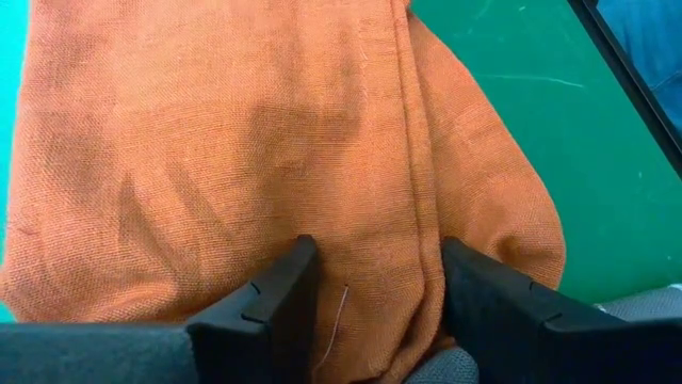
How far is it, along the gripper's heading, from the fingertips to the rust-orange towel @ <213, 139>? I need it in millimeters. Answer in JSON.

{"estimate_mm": 7}

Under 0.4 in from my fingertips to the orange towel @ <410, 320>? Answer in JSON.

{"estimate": false}

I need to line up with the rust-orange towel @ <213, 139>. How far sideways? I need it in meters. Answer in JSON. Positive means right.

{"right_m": -0.049}

